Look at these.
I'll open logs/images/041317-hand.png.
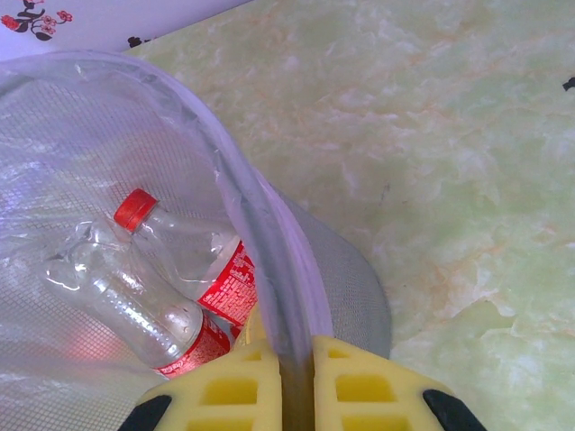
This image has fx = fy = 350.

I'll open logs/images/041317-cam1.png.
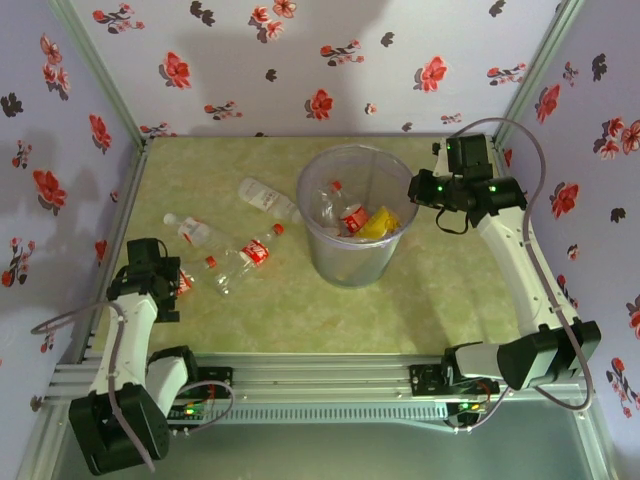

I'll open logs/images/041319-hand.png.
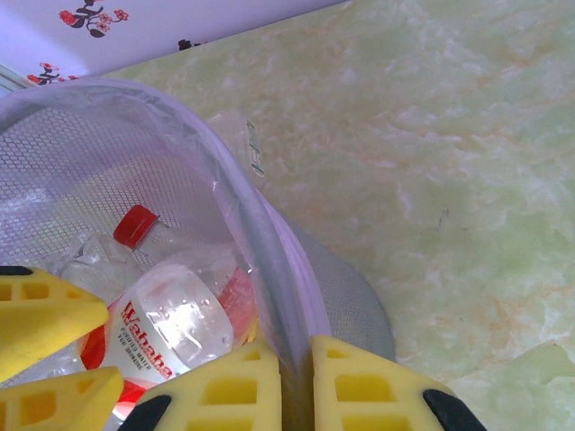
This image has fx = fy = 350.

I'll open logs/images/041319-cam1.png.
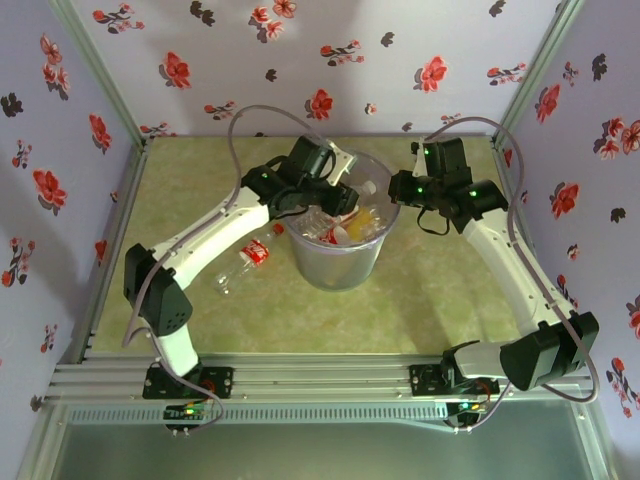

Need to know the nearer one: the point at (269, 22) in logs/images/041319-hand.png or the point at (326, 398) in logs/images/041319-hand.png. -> Pretty sure it's the point at (326, 398) in logs/images/041319-hand.png.
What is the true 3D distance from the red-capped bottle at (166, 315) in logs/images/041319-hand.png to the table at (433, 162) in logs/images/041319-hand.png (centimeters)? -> Approximately 29.5 centimetres.
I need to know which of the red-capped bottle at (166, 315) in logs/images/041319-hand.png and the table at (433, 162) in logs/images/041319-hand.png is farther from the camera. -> The table.
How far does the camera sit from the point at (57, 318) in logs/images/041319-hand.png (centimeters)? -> That's 14.5 centimetres.
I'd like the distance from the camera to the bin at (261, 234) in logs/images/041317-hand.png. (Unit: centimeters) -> 8.9 centimetres or so.
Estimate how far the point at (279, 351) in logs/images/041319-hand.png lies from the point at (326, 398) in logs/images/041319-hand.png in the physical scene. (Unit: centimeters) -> ~2.1 centimetres
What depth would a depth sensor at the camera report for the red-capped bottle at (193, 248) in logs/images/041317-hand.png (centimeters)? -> 27.3 centimetres or so.
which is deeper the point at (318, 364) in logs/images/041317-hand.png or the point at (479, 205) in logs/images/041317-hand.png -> It's the point at (479, 205) in logs/images/041317-hand.png.
